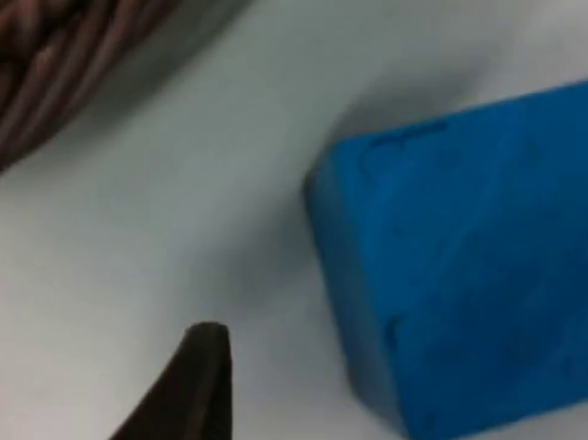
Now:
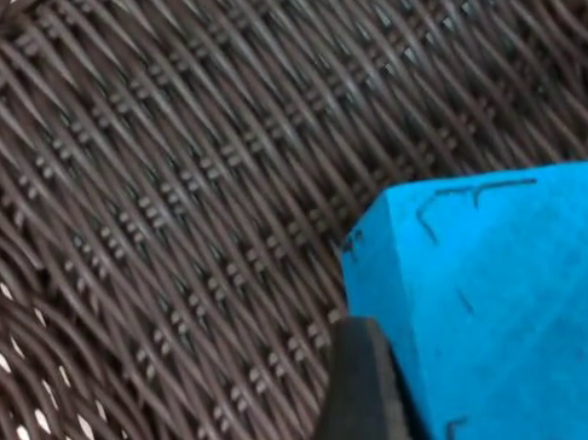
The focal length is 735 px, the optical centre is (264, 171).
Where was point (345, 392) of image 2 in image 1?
on the gripper
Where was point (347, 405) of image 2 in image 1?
on the gripper
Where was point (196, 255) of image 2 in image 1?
out of view
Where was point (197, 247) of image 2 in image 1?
out of view
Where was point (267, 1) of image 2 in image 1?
out of view
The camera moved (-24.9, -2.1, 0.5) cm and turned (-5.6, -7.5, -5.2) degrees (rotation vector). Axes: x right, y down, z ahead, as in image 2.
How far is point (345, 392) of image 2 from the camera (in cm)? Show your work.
Same point in image 1: it moves with the camera, so can't triangulate
Estimated depth ≈ 8.8 cm
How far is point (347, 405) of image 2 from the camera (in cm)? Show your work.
Same point in image 1: it moves with the camera, so can't triangulate
Estimated depth ≈ 8.4 cm
